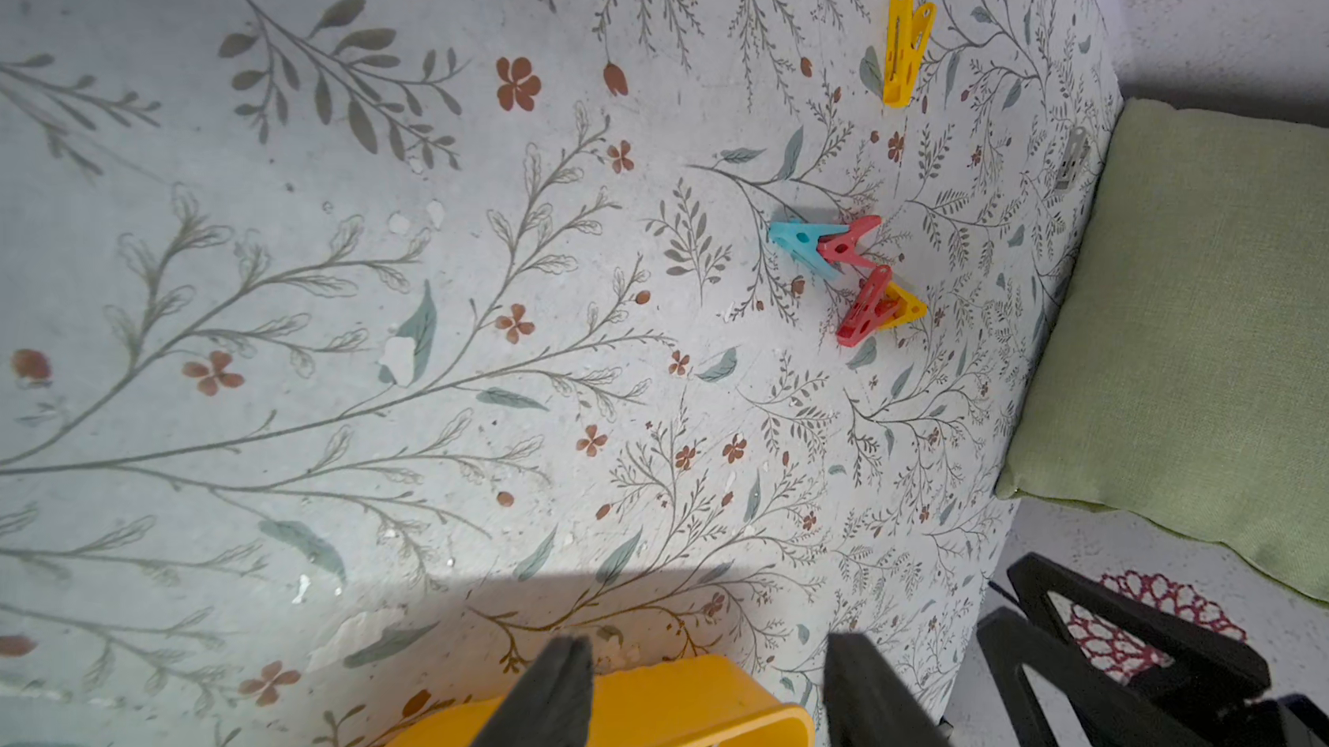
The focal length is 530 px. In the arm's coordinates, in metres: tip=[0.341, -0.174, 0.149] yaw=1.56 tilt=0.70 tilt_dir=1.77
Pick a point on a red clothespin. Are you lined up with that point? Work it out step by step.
Red clothespin: at (876, 309)
Going straight down, the gripper lands at: (476, 405)
Offset right in the picture ≈ 0.250 m
Offset up in the picture ≈ -0.005 m (measured in the arm's xy plane; from this camera angle, the point appears above the landing spot)
Picture right, in the arm's axes = (cos(yaw), sin(yaw)) = (cos(1.56), sin(1.56)) = (0.011, 1.000)
Picture up, in the arm's axes = (-sin(yaw), cos(yaw)) = (-1.000, 0.011)
Move = offset right · picture right + offset up · picture up = 0.250 · (0.011, 1.000) + (-0.005) · (-1.000, 0.011) = (0.008, 0.250) m
New position = tip + move = (0.341, -0.174) + (0.008, 0.250) = (0.349, 0.076) m
Distance to move = √(0.008² + 0.250²) = 0.250 m
Lined up (within 0.02 m)? 0.250 ≥ 0.02, so no
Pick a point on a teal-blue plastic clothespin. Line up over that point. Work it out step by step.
Teal-blue plastic clothespin: at (797, 237)
Going straight down, the gripper lands at: (476, 405)
Offset right in the picture ≈ 0.162 m
Offset up in the picture ≈ 0.047 m
Picture right, in the arm's axes = (cos(yaw), sin(yaw)) = (cos(1.56), sin(1.56)) = (0.011, 1.000)
Picture up, in the arm's axes = (-sin(yaw), cos(yaw)) = (-1.000, 0.011)
Move = offset right · picture right + offset up · picture up = 0.162 · (0.011, 1.000) + 0.047 · (-1.000, 0.011) = (-0.045, 0.163) m
New position = tip + move = (0.341, -0.174) + (-0.045, 0.163) = (0.296, -0.011) m
Distance to move = √((-0.045)² + 0.163²) = 0.169 m
Lined up before the move (within 0.02 m)? 0.169 ≥ 0.02, so no
